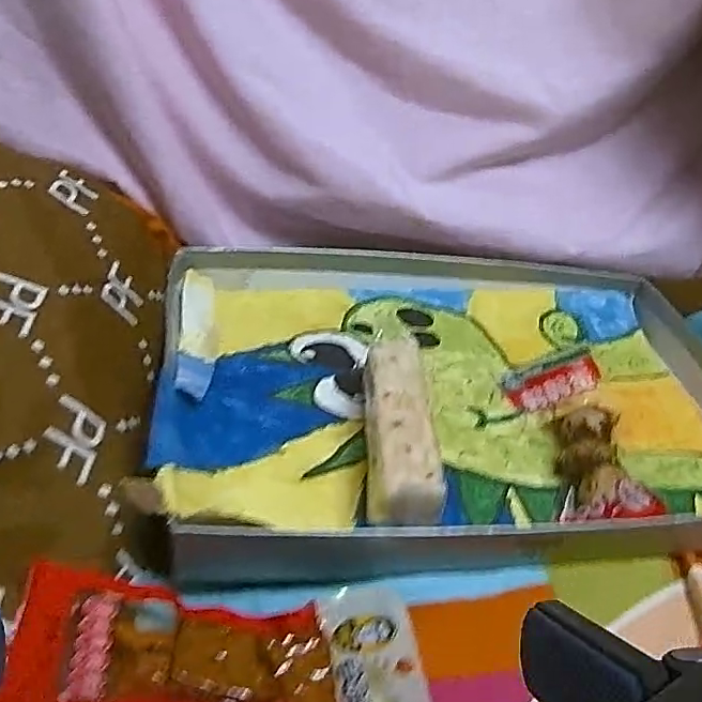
Question: Which side of the brown snack, left or right, should a spoon go if it must sit between the brown snack and the glossy white sachet at (378, 678) in the picture?
Answer: Left.

Question: Suppose the right side of the image were blacked out. Would the crinkly red packet at (146, 658) be hidden?
Answer: No.

Question: Is the list [the pale bar, the brown snack] already sorted by image x from largest to smallest, with x growing rightward?
Answer: No.

Question: If the photo were rotated 90 degrees clockwise, which would be further right: the glossy white sachet at (378, 678) or the brown snack?
Answer: The brown snack.

Question: In a horizontally flipped copy of this photo, is the crinkly red packet at (146, 658) to the right or left of the glossy white sachet at (378, 678)?
Answer: Right.

